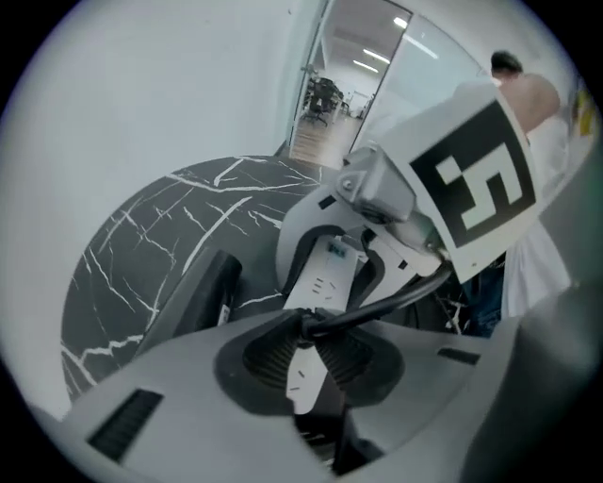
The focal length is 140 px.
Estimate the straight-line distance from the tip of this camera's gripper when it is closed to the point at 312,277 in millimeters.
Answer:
34

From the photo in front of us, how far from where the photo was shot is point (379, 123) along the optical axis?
1.43 m

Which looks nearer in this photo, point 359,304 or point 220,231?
point 359,304

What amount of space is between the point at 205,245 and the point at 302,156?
199.1 centimetres

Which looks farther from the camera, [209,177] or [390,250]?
[209,177]

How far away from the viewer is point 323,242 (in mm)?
153

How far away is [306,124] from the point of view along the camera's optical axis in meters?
2.61

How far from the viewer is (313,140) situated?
2.14 meters

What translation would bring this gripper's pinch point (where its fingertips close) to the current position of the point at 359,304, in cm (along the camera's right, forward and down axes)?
(4.2, 0.5, 0.1)

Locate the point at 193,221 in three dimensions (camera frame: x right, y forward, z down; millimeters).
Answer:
(-154, 172, -31)

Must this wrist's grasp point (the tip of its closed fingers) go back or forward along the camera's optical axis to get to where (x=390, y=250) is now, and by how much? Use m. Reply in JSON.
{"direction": "back", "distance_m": 0.022}

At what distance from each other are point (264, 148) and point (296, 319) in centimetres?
135.2

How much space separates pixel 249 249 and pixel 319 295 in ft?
0.33

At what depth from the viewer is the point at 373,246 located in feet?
0.30

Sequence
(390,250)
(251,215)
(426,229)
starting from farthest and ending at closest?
(251,215) → (390,250) → (426,229)

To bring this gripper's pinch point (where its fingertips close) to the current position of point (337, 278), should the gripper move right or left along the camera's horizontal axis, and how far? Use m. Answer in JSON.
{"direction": "right", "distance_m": 0.028}

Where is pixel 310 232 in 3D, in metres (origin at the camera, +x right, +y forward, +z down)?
(0.005, 0.098, -0.007)

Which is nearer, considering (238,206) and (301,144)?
(238,206)

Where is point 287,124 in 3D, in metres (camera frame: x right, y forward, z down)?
(-0.196, 1.548, -1.546)

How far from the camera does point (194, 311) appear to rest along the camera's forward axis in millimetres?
79

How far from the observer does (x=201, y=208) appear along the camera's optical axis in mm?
186

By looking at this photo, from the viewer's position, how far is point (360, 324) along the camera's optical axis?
7.0cm

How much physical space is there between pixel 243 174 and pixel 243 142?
689 mm

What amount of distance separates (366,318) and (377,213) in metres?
0.06

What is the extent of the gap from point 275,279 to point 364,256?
0.14m

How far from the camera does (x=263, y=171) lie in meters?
0.26

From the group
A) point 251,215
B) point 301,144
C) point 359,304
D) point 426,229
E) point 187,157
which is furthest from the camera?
point 301,144
